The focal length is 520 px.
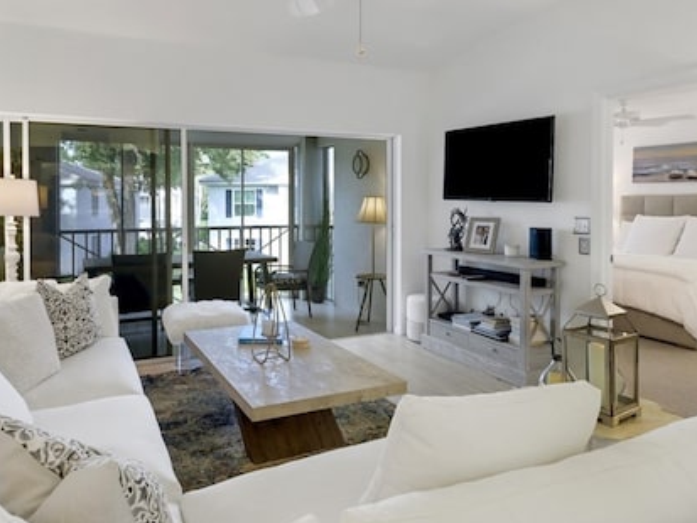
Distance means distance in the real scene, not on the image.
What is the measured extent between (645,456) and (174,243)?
3790 millimetres

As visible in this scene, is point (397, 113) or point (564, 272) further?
point (397, 113)

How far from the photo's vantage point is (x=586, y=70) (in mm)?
3890

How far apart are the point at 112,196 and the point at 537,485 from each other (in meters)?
3.83

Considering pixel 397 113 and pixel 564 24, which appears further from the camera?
pixel 397 113

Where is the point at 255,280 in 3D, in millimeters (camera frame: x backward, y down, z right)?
(-6105, 224, -1125)

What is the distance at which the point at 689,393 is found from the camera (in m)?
3.90

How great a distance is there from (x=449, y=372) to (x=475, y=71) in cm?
260

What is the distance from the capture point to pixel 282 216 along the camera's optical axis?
6.49 m

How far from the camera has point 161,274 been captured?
425cm

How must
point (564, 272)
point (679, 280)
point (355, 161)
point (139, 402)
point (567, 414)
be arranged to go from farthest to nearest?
point (355, 161) → point (679, 280) → point (564, 272) → point (139, 402) → point (567, 414)

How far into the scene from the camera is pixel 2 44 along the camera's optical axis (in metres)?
3.32

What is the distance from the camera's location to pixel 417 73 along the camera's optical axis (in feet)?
17.0

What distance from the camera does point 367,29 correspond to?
415cm

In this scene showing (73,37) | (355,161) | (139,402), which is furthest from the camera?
(355,161)

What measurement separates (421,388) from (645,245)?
422cm

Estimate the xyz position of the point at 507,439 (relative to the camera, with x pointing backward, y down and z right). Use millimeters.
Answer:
(-1140, 361, 315)

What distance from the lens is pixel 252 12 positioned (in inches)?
144

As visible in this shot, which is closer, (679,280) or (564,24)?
(564,24)

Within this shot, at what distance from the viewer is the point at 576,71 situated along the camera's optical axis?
396 cm

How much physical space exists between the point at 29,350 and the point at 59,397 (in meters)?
0.28

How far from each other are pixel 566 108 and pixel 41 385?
3.89m

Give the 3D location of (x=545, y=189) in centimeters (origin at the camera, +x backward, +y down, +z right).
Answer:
(-414, -55, 145)
